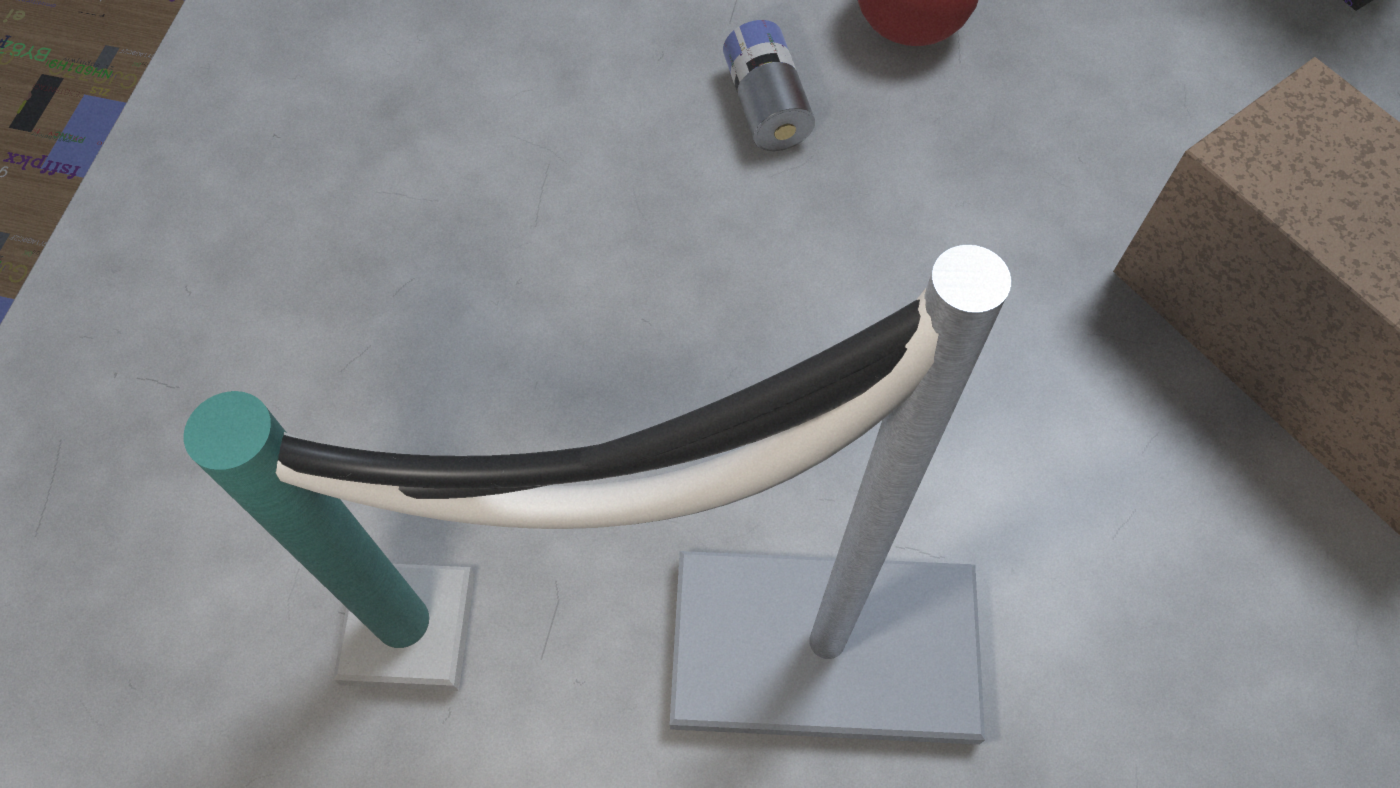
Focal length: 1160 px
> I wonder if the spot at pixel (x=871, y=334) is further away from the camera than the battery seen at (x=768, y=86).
nope
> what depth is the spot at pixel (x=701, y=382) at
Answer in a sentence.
The camera sees the spot at pixel (x=701, y=382) at a depth of 55 cm.
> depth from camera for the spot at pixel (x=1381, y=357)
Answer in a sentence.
From the lens, the spot at pixel (x=1381, y=357) is about 47 cm away.
